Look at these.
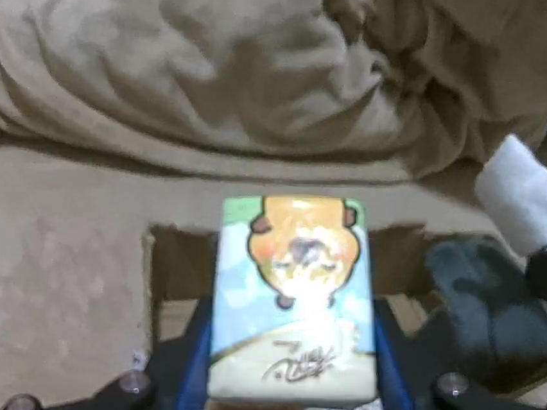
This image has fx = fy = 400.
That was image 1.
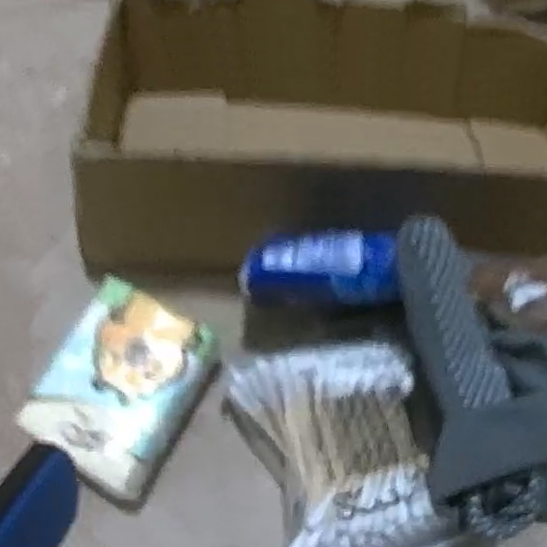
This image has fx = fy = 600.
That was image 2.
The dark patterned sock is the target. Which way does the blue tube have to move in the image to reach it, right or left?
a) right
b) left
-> a
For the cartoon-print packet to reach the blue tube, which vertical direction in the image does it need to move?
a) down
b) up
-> b
